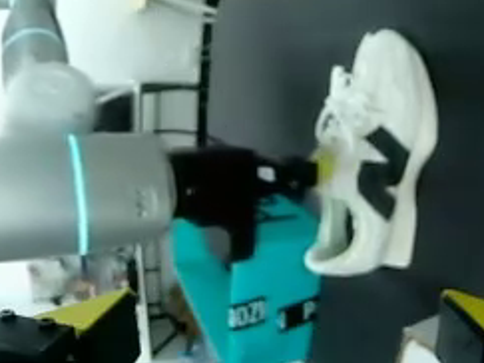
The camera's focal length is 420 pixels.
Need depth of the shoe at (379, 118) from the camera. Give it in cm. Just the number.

43.9

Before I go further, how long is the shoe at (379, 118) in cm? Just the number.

27.6

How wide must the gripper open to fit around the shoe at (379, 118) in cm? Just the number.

11.8

